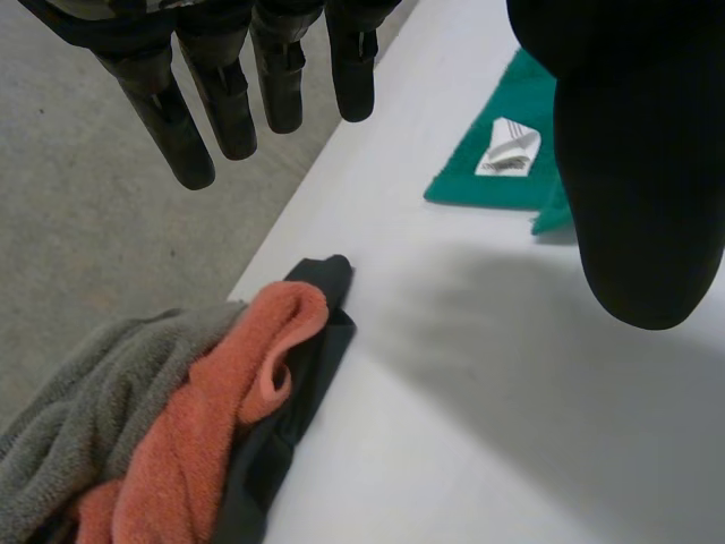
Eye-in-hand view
distance from camera to the spot at [51, 64]?
(a) 11.3 centimeters (b) 53.7 centimeters (c) 24.6 centimeters
b

What's the camera's distance to the spot at [365, 501]?
(a) 42.7 centimeters (b) 22.2 centimeters (c) 82.4 centimeters (d) 11.5 centimeters
b

Find the distance between the spot at [220, 404] and the camera.
(a) 45.0 centimeters (b) 27.3 centimeters
b

Now determine: the spot at [53, 357] or the spot at [122, 394], which is farther from the camera?
(a) the spot at [122, 394] (b) the spot at [53, 357]
b

Quick one: how much further out is the spot at [238, 168] than the spot at [517, 500]?
(a) 219.8 centimeters (b) 103.3 centimeters (c) 48.5 centimeters (d) 467.8 centimeters
c

How far from the spot at [122, 394] is the spot at [220, 404]?
(a) 2.9 centimeters (b) 4.9 centimeters (c) 13.8 centimeters (d) 8.2 centimeters
d

If you stretched a string from the spot at [53, 357] straight to the spot at [517, 500], how long would it be?
(a) 63.4 centimeters (b) 43.9 centimeters
a

Quick check: how far is the spot at [51, 64] from the spot at [238, 168]?
(a) 41.7 centimeters (b) 24.8 centimeters (c) 117.3 centimeters (d) 69.9 centimeters
b

